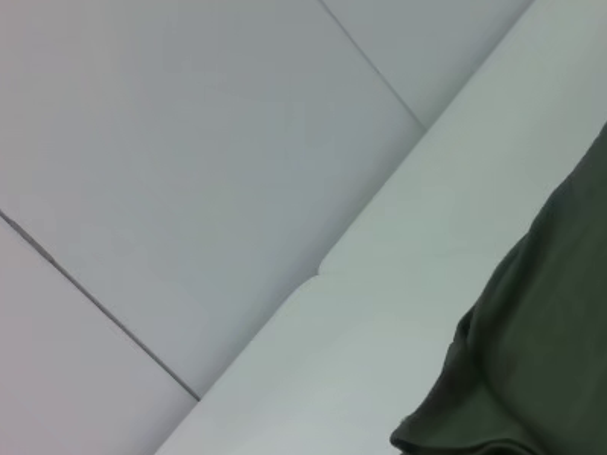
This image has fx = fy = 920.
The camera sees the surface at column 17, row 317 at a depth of 80.6 centimetres.
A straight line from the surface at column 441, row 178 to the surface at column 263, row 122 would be 19.4 centimetres long.
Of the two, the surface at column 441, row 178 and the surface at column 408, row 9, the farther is the surface at column 408, row 9.
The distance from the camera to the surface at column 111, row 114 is 85.3 centimetres.
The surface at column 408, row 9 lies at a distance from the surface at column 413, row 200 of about 26.2 centimetres.
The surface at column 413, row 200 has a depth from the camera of 85.2 centimetres.
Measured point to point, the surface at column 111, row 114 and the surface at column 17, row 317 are 19.6 centimetres apart.
